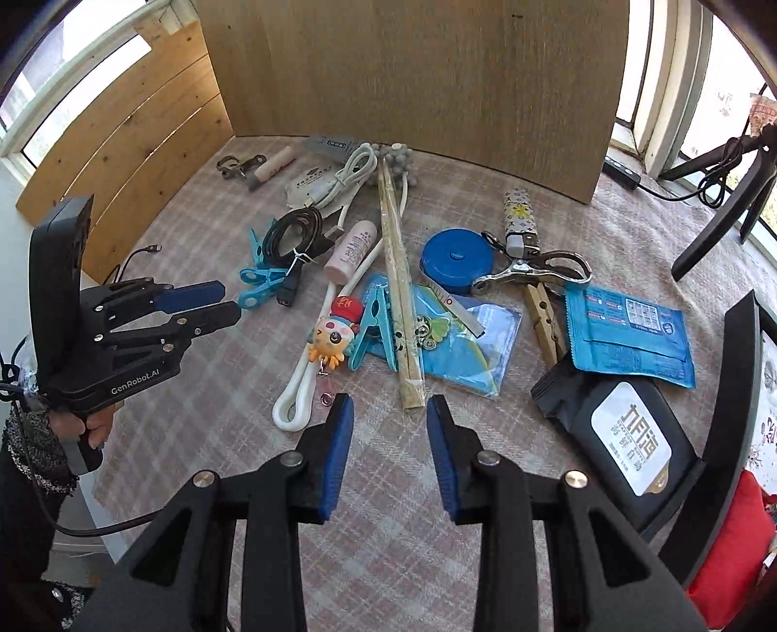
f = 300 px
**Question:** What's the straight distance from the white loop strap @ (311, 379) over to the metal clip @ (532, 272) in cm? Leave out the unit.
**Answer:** 15.7

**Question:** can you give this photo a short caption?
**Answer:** grippers over a jumble of small household items

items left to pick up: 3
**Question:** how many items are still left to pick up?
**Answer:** 3 items

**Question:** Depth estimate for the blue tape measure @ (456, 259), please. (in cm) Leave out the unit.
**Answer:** 19.3

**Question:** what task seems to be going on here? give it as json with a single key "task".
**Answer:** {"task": "using grippers to pick up or sort small household items on a cloth-covered surface"}

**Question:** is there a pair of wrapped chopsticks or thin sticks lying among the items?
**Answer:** yes, there's a long thin wrapped bundle that looks like chopsticks in the middle of the pile.

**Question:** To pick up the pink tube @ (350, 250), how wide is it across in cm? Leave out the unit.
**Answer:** 2.1

